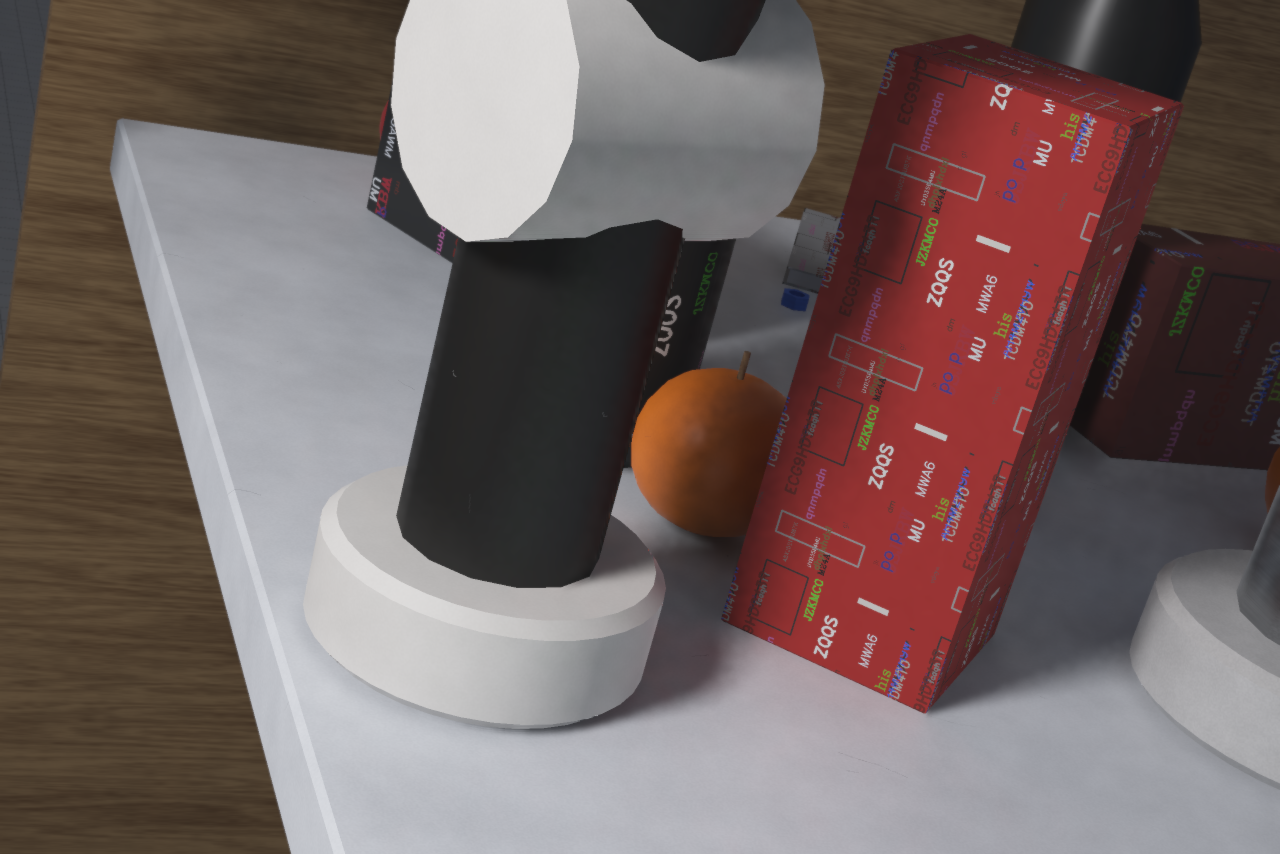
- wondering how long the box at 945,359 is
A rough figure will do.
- 8in
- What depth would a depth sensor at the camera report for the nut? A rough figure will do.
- 38in
